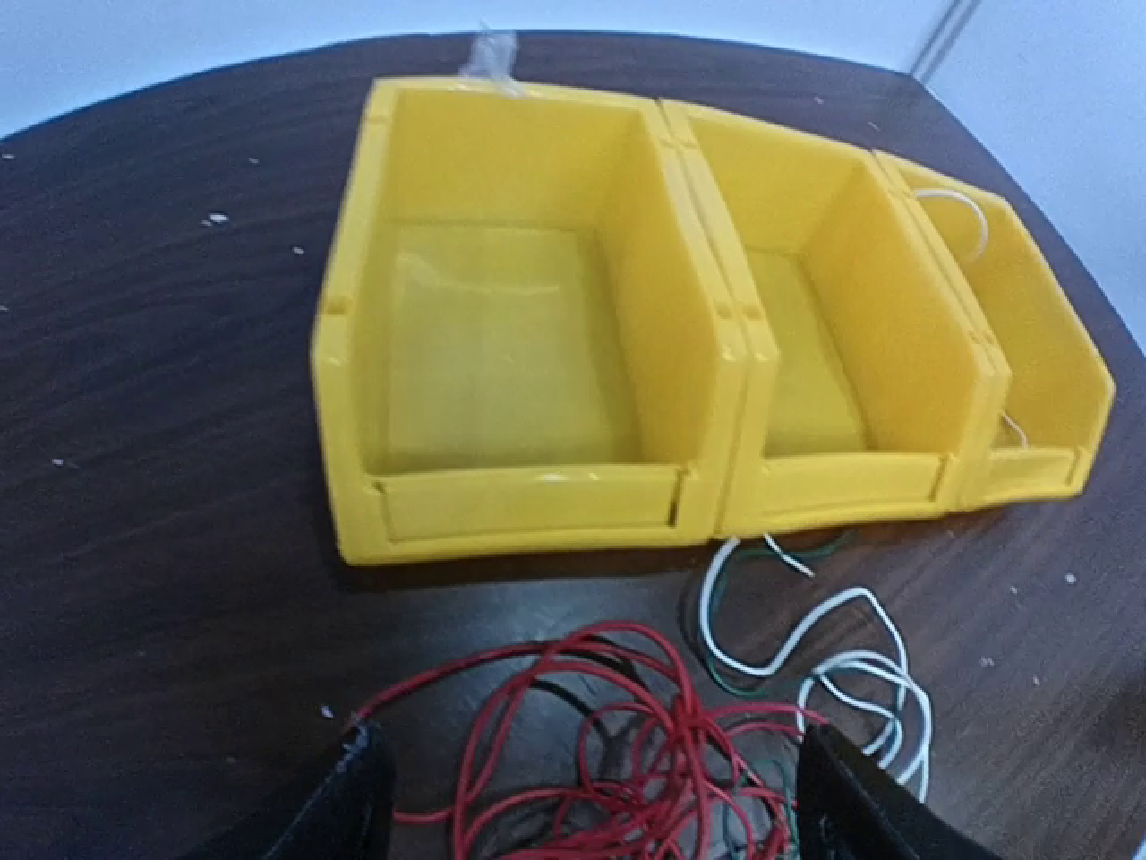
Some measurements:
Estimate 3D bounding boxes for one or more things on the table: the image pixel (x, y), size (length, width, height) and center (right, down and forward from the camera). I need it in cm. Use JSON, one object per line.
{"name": "yellow plastic bin", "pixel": [527, 335], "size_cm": [17.2, 12.0, 8.0], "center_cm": [-2.2, -4.3, 21.3]}

